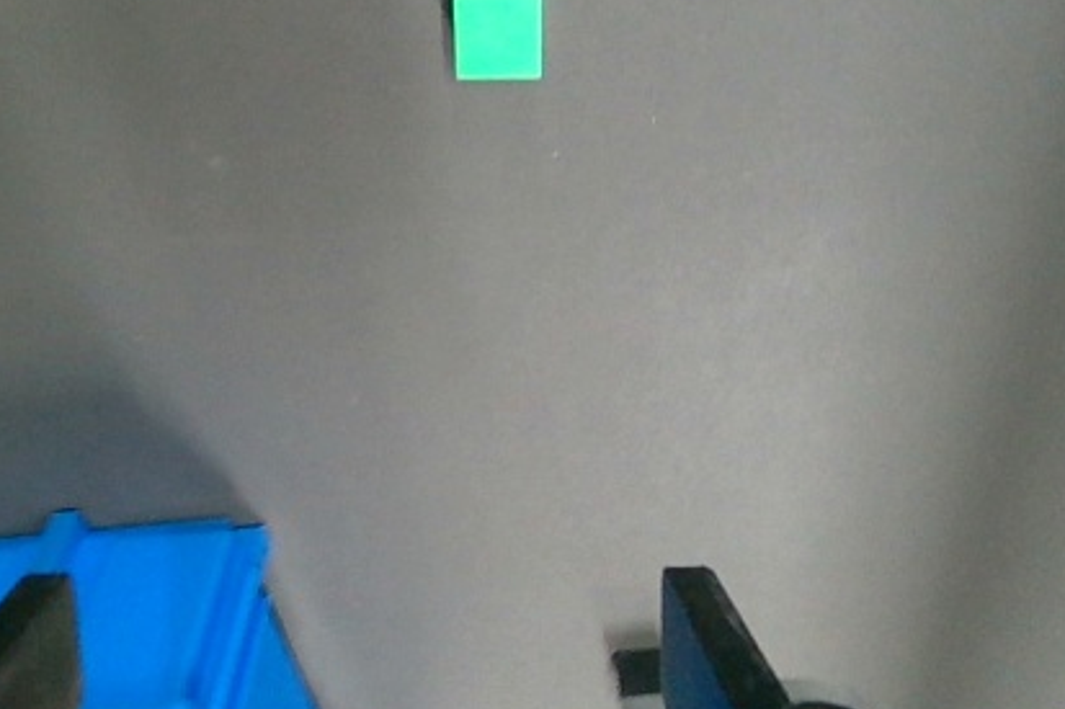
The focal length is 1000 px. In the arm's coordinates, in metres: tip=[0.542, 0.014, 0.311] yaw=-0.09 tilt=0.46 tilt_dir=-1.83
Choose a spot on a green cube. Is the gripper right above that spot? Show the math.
Green cube: pixel (493, 3)
Spot straight below the gripper: (462, 49)
Gap right in the picture ≈ 0.012 m
Gap up in the picture ≈ 0.019 m
Picture right, in the arm's axes = (cos(yaw), sin(yaw)) = (cos(-0.09), sin(-0.09)) = (0.996, -0.090)
Picture up, in the arm's axes = (-sin(yaw), cos(yaw)) = (0.090, 0.996)
Move = gap right · picture right + gap up · picture up = 0.012 · (0.996, -0.090) + 0.019 · (0.090, 0.996) = (0.014, 0.018) m
New position = tip + move = (0.542, 0.014) + (0.014, 0.018) = (0.556, 0.032) m
Length of the move = √(0.014² + 0.018²) = 0.023 m
Lined up (within 0.02 m)? 0.023 ≥ 0.02, so no
